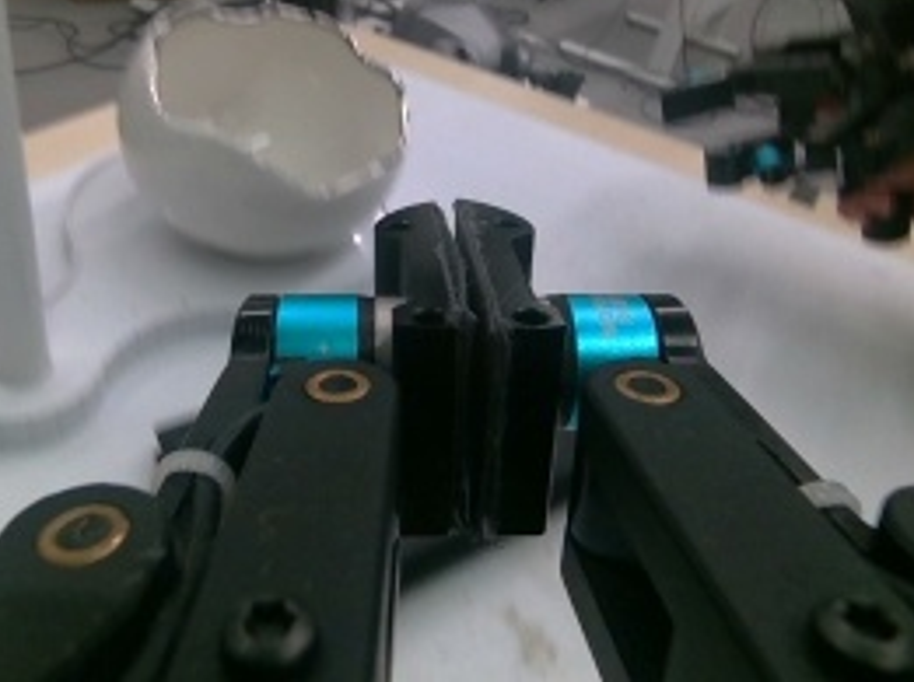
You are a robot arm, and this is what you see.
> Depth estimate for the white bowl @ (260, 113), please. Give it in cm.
39.4 centimetres.
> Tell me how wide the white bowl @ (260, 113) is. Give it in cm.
13.3 centimetres.
